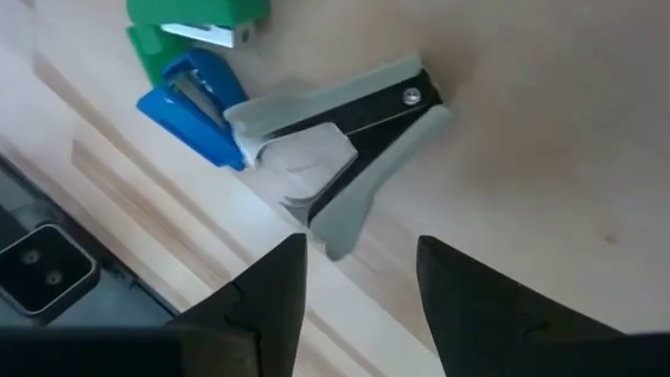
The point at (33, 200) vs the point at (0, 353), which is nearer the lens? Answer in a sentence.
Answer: Weighing the point at (33, 200) against the point at (0, 353) for camera distance, the nearer is the point at (0, 353).
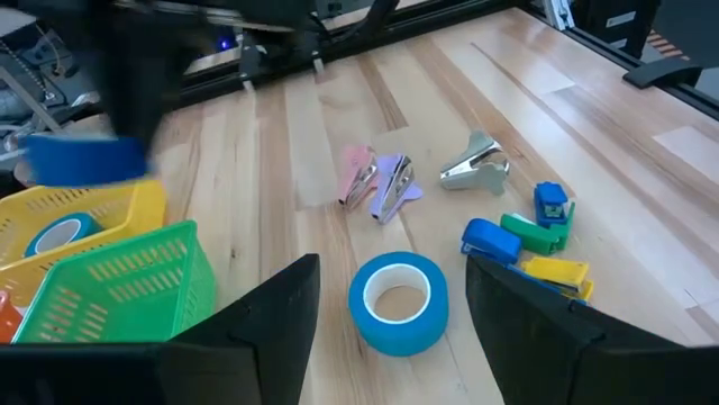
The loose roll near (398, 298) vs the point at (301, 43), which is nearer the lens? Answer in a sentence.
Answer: Weighing the loose roll near (398, 298) against the point at (301, 43) for camera distance, the nearer is the loose roll near (398, 298).
